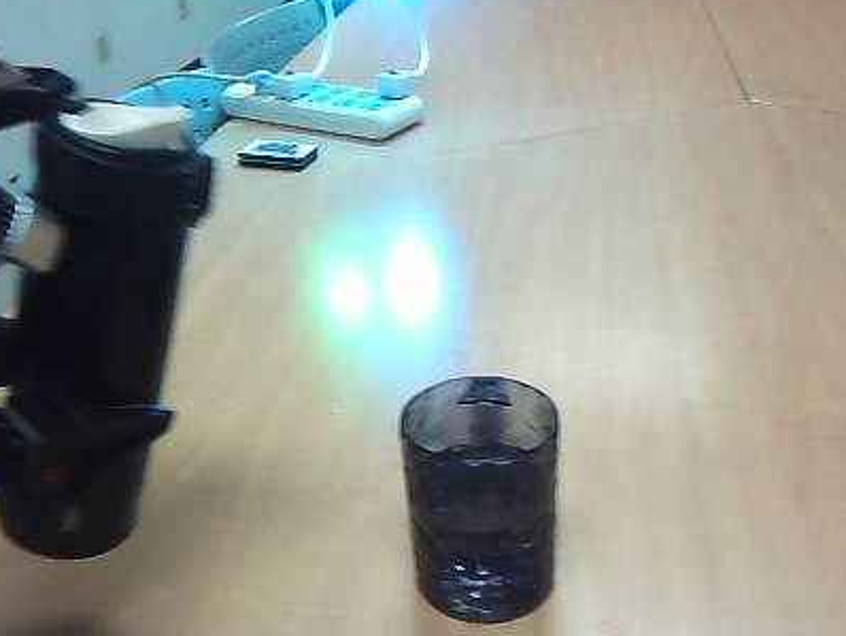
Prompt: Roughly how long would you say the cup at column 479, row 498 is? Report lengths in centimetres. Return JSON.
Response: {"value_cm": 12.2}

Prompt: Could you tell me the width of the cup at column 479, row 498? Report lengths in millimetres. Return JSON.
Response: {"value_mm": 72}

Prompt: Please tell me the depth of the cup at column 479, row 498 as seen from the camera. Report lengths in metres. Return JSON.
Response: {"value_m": 0.441}

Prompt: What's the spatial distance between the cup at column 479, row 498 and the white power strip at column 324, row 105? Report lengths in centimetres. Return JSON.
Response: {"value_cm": 90.2}

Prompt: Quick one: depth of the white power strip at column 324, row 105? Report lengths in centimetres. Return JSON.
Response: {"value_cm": 124.5}

